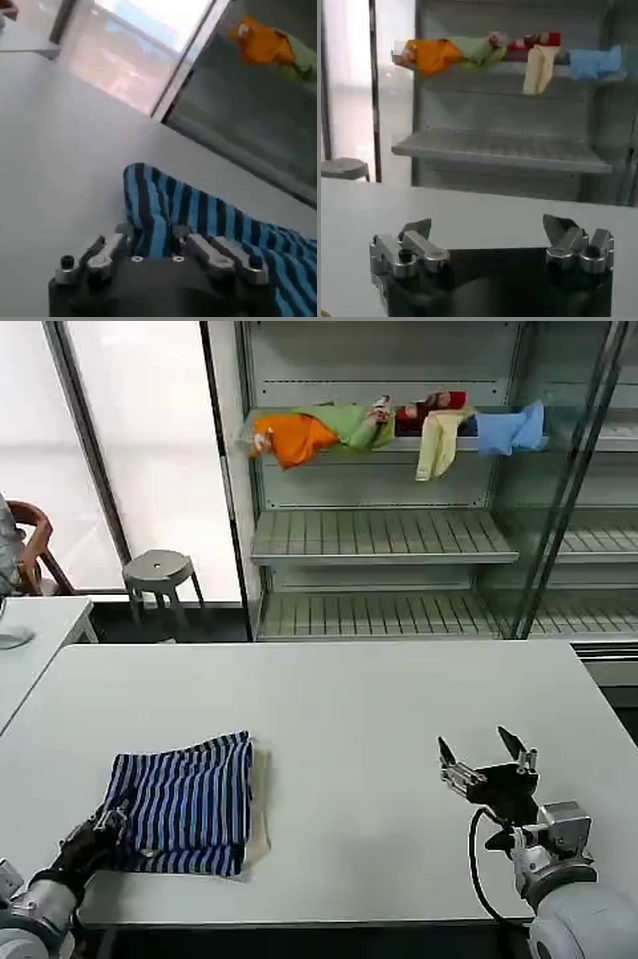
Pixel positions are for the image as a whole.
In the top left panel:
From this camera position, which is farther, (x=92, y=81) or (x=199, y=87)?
(x=92, y=81)

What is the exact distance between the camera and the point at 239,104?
148.1 centimetres

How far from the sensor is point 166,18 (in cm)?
152.1

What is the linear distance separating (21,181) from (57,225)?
47mm

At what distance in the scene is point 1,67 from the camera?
1.237 ft

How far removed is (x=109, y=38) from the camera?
1573 mm

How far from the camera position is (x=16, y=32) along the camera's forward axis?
61.1 centimetres

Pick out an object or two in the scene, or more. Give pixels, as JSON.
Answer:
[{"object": "striped shirt", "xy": [272, 253]}]

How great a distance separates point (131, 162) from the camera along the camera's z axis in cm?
34.0

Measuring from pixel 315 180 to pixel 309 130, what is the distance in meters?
0.266

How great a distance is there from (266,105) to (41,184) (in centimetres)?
144.3

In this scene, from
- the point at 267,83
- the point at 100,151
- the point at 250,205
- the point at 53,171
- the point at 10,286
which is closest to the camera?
the point at 10,286

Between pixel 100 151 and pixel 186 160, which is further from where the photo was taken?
pixel 186 160

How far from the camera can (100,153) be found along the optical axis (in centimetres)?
31.5

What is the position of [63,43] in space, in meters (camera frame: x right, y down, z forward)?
(-0.549, -0.661, 1.596)

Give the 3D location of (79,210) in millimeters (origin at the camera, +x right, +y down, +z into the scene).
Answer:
(-60, 39, 211)

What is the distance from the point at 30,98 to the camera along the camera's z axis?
13.45 inches

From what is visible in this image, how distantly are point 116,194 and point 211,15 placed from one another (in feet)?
4.748
